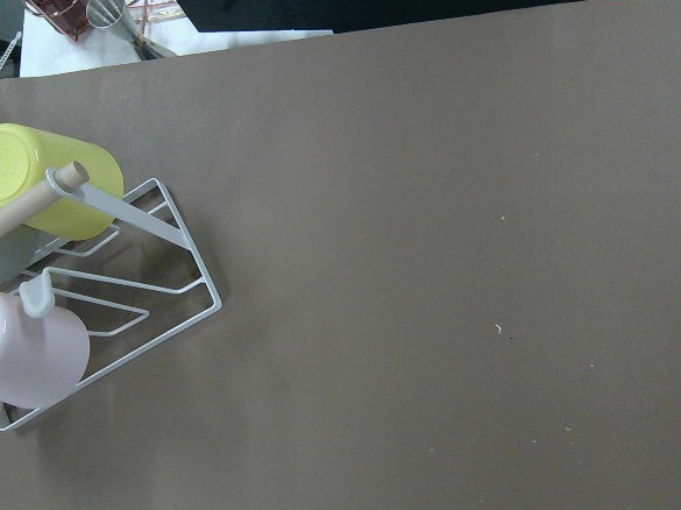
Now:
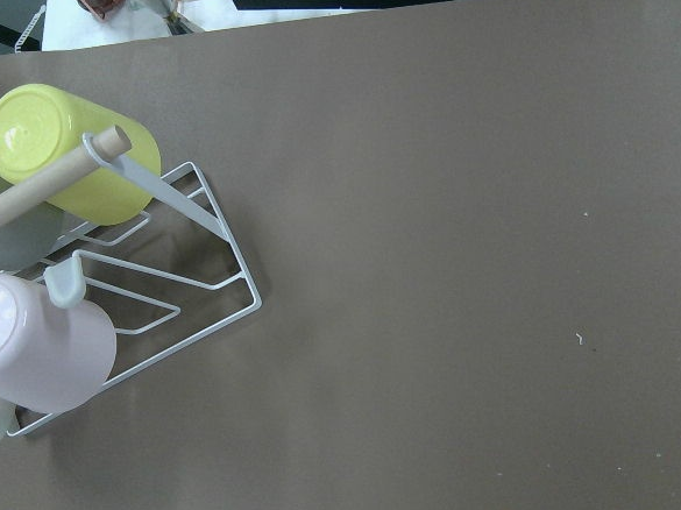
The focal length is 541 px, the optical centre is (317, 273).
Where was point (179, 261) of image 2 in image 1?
[148, 267]
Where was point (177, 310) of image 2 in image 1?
[146, 313]
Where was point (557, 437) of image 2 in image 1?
[479, 415]
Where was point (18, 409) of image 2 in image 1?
[6, 406]
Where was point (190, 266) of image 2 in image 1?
[157, 271]
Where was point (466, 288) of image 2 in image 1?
[400, 286]
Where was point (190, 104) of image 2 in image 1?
[154, 124]
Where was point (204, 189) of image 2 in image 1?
[167, 202]
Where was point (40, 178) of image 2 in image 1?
[11, 208]
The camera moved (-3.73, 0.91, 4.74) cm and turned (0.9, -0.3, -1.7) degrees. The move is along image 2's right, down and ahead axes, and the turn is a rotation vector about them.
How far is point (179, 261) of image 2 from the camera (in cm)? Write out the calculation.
In image 1: (148, 267)
Lens distortion: small
Corrected for the turn = (148, 267) rotated by (-0.9, 0.3, 1.7) degrees = (151, 271)
Disparity in x = 151 - 179 = -28 px
Pixels from centre = 151 - 317 = -166 px
Depth = (focal length × move right - pixels from centre × move ahead) / disparity = (541 × (-3.73) - (-166) × 4.74) / (-28) = (-2017.93 - (-786.84)) / (-28) = -1231.09 / (-28) = 44.0 cm
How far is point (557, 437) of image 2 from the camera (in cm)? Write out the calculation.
In image 1: (479, 415)
Lens distortion: small
Corrected for the turn = (479, 415) rotated by (-0.9, 0.3, 1.7) degrees = (478, 429)
Disparity in x = 478 - 557 = -79 px
Pixels from centre = 478 - 317 = 161 px
Depth = (focal length × move right - pixels from centre × move ahead) / disparity = (541 × (-3.73) - 161 × 4.74) / (-79) = (-2017.93 - 763.14) / (-79) = -2781.07 / (-79) = 35.2 cm
